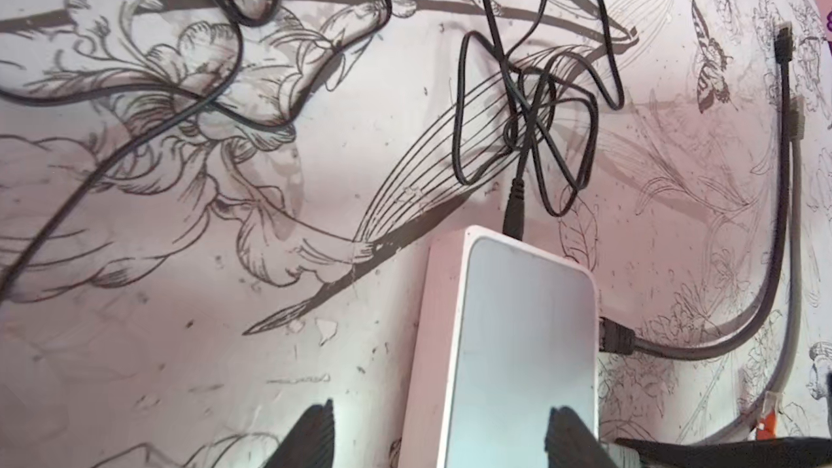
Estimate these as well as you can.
Please estimate the fingertips' distance from the switch near x=516, y=341.
[a] 0.21 m
[b] 0.04 m
[c] 0.11 m
[d] 0.06 m
-> d
